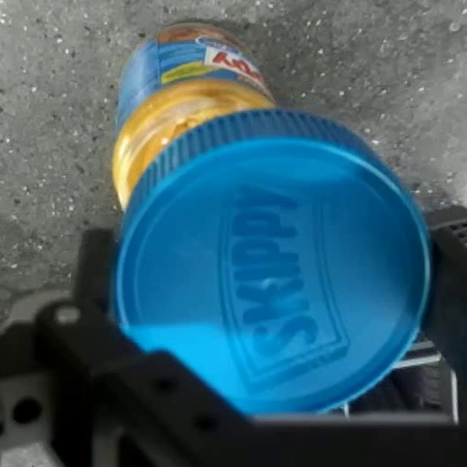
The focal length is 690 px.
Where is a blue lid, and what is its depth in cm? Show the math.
Location: (274, 271)
Edges: (144, 174), (409, 343)
Size in the image = √((409 − 144)² + (343 − 174)²) = 314 px
True size ≈ 7.2 cm
Distance from the camera = focal length × true size / size in the image = 690 × 7.2 / 314 = 15.8 cm
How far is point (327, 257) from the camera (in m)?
0.157
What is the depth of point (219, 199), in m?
0.154
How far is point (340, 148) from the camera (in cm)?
14.7
